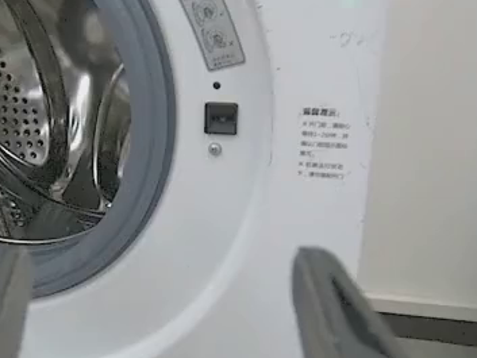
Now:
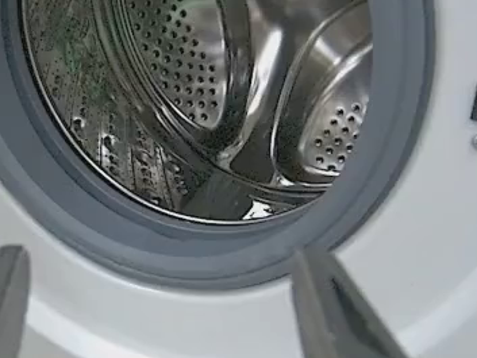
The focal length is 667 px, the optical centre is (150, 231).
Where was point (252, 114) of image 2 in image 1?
[75, 149]
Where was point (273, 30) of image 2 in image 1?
[82, 75]
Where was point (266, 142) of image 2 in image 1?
[90, 172]
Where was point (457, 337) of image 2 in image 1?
[224, 302]
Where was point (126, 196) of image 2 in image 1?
out of view
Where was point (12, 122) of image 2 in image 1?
out of view
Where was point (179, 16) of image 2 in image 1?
out of view
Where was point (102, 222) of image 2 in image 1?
out of view
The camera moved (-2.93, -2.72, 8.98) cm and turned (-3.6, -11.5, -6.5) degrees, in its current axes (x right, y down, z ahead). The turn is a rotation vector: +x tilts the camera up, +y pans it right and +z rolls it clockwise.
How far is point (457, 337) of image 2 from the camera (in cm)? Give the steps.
Match in image 1: (224, 302)
Lens distortion: small
With the camera's turn undone = (224, 302) rotated by (3.6, 11.5, 6.5) degrees = (357, 278)
Shift in x = 357 - 457 = -100 px
Pixels from centre = 357 - 150 = 207 px
Depth = (focal length * move right - pixels from centre * move ahead) / shift = (667 * (-2.93) - 207 * 8.98) / (-100) = (-1954.31 - 1858.86) / (-100) = -3813.17 / (-100) = 38.1 cm
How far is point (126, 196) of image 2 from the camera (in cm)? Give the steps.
Match in image 1: out of view, so can't triangulate
Depth by eye ~ 56.3 cm
